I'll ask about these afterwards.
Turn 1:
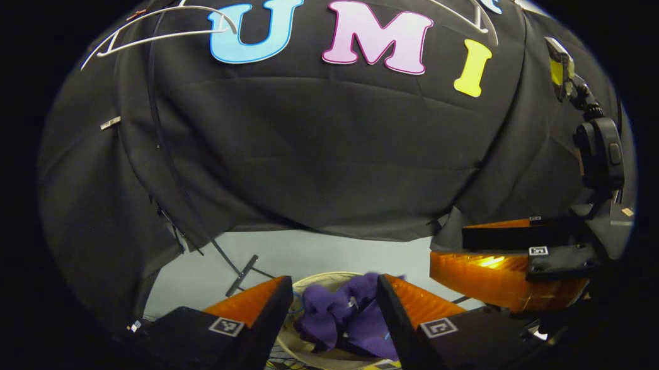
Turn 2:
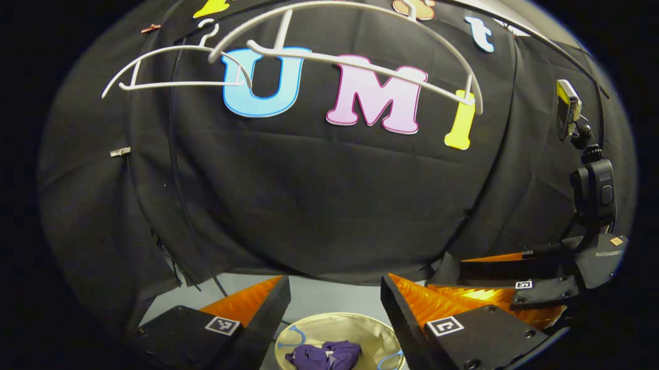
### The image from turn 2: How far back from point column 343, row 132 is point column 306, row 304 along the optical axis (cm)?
15.2 cm

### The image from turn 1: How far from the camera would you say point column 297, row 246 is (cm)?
98.9 cm

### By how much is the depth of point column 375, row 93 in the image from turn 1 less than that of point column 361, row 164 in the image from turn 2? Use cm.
14.6 cm

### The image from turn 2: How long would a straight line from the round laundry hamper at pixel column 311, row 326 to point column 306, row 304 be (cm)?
43.6 cm

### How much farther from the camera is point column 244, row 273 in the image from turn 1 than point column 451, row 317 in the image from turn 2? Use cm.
84.1 cm

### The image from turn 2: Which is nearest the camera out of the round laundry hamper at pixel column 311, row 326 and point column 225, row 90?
the round laundry hamper at pixel column 311, row 326

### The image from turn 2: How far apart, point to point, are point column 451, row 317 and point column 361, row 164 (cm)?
66.9 cm

